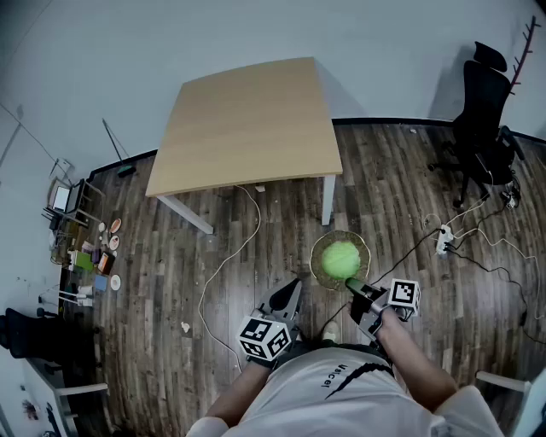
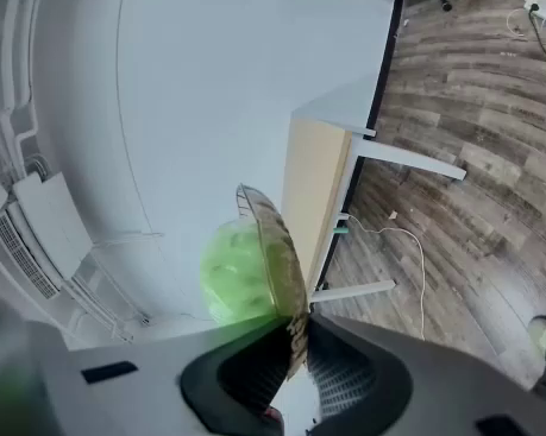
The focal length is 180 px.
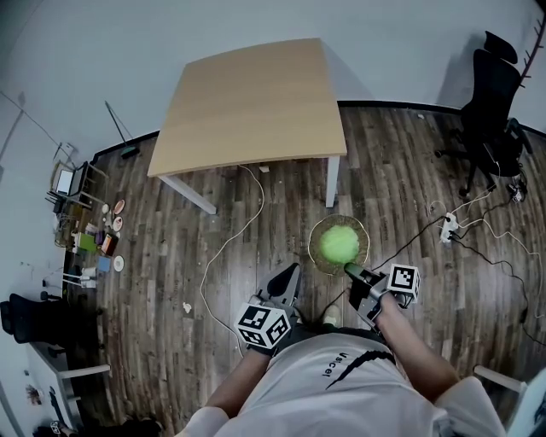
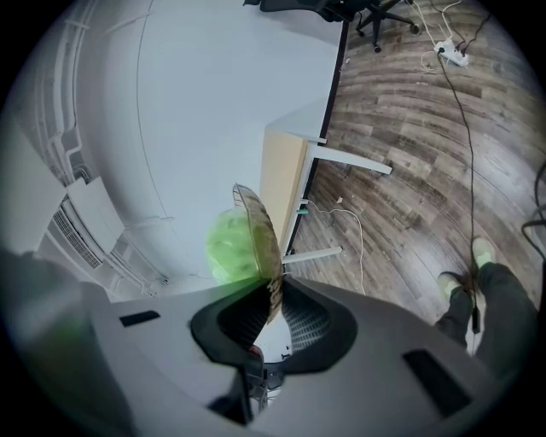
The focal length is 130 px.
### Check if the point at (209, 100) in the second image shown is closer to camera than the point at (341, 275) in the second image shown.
Yep

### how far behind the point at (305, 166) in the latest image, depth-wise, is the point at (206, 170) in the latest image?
Looks like 78 cm.

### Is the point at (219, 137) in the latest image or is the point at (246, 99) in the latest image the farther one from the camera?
The point at (219, 137) in the latest image is the more distant one.

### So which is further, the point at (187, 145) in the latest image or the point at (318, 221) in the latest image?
the point at (318, 221) in the latest image

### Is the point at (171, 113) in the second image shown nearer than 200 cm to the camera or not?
Yep

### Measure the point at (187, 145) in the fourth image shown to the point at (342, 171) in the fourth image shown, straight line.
I get 163 cm.

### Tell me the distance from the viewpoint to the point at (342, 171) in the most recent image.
Roughly 118 cm from the viewpoint.

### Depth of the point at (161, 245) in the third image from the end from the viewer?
Roughly 187 cm.

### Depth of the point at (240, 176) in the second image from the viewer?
154 cm.

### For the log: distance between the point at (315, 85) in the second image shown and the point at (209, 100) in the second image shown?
77 cm

